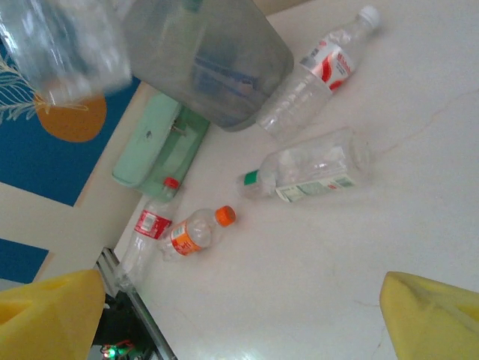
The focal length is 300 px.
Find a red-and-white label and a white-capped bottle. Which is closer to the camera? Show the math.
Red-and-white label: pixel (152, 225), depth ≈ 58.5 cm
White-capped bottle: pixel (322, 71), depth ≈ 41.5 cm
Depths: 41.5 < 58.5
Answer: white-capped bottle
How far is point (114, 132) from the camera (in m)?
0.78
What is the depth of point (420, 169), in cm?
31.4
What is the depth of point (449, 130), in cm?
30.9
